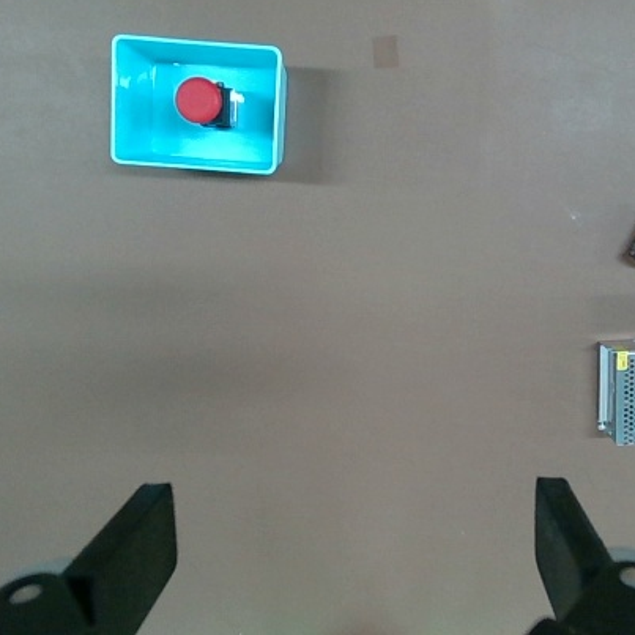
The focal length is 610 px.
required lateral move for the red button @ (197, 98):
left
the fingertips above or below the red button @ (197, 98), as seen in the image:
below
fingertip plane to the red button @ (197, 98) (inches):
14.3
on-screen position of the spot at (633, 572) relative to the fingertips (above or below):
below
